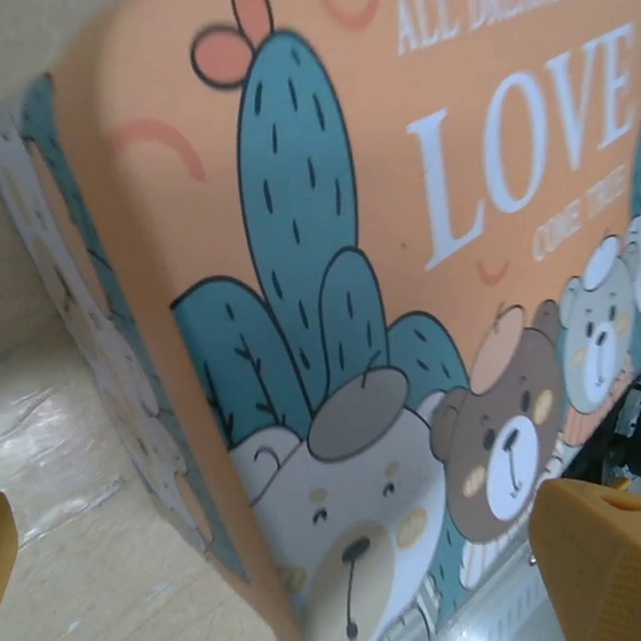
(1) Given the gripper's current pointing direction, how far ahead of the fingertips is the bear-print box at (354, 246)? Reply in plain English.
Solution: Still 0.6cm.
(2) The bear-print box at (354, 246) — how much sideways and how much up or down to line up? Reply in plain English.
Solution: 1.2cm to the right and 4.8cm up, then it's aligned.
